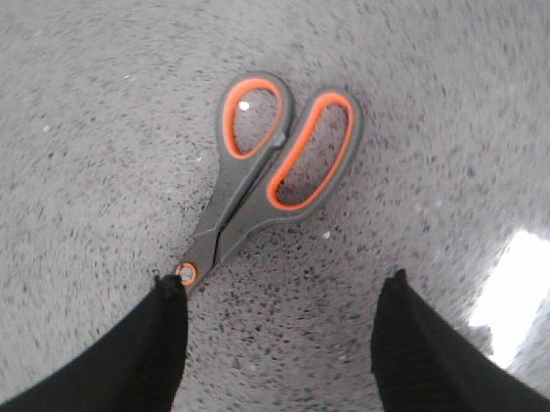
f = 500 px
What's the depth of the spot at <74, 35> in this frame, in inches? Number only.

11.9

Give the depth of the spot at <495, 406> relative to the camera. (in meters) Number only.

0.070

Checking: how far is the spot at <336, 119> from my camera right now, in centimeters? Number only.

25.9

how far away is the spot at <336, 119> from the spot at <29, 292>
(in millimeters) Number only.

191

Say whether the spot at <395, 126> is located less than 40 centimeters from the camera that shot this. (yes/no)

yes

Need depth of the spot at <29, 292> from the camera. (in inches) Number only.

11.2

